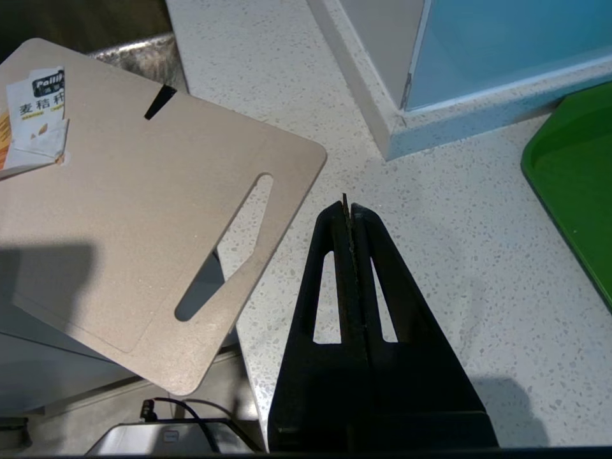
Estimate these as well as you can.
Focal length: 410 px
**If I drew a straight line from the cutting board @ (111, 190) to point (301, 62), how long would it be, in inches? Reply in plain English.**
A straight line from the cutting board @ (111, 190) to point (301, 62) would be 9.1 in long.

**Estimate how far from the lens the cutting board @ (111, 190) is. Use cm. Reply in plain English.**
The cutting board @ (111, 190) has a depth from the camera of 37.7 cm.

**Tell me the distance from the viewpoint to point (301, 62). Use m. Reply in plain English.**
Point (301, 62) appears at a camera distance of 0.435 m.

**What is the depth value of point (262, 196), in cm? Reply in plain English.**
In camera coordinates, point (262, 196) has a depth of 36.7 cm.

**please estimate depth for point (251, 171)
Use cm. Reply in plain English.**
Looking through the camera, point (251, 171) is about 37.7 cm away.

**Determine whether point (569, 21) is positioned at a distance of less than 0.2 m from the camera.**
no

